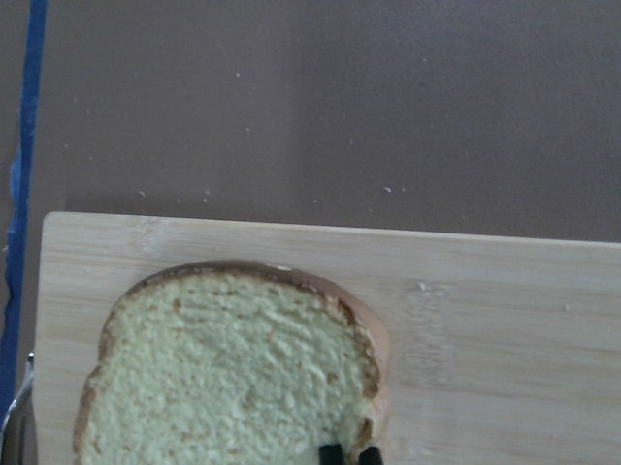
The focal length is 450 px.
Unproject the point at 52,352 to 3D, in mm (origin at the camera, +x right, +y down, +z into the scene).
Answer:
(-110, 52, 191)

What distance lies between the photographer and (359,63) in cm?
18.4

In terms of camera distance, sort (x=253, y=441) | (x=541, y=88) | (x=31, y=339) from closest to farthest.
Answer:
1. (x=253, y=441)
2. (x=541, y=88)
3. (x=31, y=339)

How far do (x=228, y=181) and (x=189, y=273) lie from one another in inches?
2.02

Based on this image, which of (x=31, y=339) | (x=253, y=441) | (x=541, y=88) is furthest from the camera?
(x=31, y=339)

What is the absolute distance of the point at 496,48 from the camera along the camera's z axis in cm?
17.4

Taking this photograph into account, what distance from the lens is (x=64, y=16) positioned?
21.2 centimetres

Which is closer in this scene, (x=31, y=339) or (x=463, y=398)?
(x=463, y=398)

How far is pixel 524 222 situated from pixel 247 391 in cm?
11.9

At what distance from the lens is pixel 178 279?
0.522ft

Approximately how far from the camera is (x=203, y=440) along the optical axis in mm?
154

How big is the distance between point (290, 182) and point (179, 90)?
66 millimetres

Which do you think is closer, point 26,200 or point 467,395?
point 467,395

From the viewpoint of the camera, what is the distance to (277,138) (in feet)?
0.625

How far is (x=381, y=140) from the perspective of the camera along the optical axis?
0.182 meters

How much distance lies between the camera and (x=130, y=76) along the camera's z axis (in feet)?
0.670

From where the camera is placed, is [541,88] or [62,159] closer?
[541,88]

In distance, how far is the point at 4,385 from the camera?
8.33 inches

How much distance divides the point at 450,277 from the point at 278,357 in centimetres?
6.7

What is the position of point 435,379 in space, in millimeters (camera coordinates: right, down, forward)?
(44, 53, 161)

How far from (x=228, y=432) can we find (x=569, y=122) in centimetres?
16.7

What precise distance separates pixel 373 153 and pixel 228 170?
62 mm

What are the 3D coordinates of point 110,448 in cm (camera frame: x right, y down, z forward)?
(-7.2, 7.8, 16.0)
